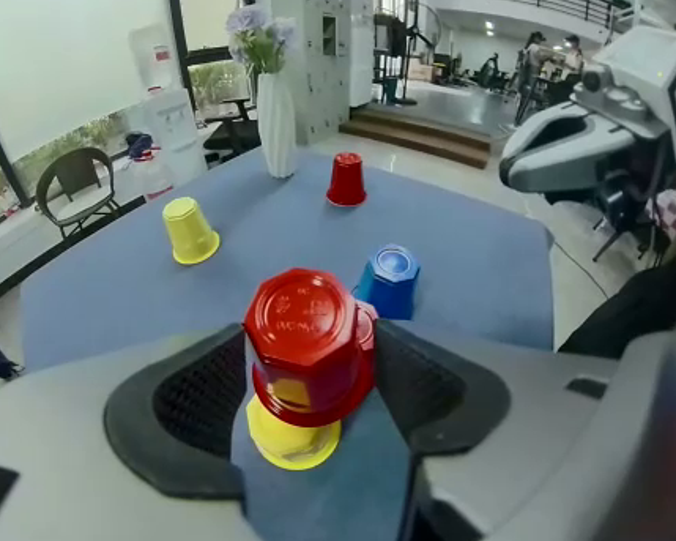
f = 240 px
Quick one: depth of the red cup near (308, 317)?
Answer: about 9.9 cm
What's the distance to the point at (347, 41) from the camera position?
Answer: about 195.2 cm
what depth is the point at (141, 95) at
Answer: about 124.2 cm
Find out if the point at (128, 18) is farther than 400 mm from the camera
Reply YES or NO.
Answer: YES
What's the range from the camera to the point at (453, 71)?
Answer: about 450.4 cm
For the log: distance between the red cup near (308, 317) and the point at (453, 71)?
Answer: about 732.1 cm
